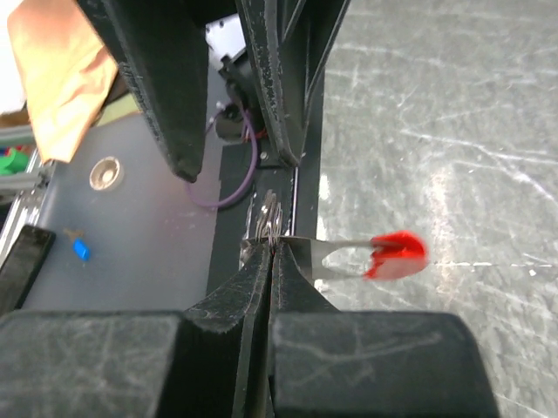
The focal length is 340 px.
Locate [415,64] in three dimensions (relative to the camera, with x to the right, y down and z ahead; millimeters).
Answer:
(205, -227, 538)

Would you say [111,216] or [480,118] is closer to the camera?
[480,118]

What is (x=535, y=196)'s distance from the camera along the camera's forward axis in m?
0.417

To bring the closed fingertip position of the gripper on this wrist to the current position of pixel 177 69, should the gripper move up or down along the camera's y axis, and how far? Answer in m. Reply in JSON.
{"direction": "up", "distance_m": 0.070}

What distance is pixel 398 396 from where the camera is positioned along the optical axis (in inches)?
1.15

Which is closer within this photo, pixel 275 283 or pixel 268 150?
pixel 275 283

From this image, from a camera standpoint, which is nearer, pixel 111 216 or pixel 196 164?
pixel 196 164

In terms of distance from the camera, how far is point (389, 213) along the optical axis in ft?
1.513

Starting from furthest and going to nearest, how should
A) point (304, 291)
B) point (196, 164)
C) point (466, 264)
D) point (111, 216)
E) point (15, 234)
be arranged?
1. point (15, 234)
2. point (111, 216)
3. point (466, 264)
4. point (196, 164)
5. point (304, 291)

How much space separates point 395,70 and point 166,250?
0.459 m

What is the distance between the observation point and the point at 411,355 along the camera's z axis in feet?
0.102

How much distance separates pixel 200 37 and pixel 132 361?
0.143 metres

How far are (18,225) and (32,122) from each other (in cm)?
20.2

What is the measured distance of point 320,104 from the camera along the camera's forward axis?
561mm

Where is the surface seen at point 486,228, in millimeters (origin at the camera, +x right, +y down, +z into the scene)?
(248, 26, 420)

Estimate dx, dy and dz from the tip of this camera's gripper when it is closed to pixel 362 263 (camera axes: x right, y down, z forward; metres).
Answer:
(0.105, 0.055, 0.297)

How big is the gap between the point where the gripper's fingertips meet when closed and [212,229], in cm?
39.1

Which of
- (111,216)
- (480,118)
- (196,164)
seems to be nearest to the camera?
(196,164)

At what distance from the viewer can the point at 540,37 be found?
49.4cm

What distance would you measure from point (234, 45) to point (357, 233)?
0.298 m

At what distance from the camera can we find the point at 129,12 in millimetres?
108

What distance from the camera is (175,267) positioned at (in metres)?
0.519

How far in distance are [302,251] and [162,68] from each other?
0.092 meters

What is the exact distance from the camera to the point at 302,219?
0.495 m

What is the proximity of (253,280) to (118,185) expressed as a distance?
1.953ft

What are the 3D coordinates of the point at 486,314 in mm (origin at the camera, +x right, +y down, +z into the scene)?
(228, 122, 386)

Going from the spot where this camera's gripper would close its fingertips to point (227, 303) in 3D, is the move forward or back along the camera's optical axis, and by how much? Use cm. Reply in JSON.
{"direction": "back", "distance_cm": 6.7}
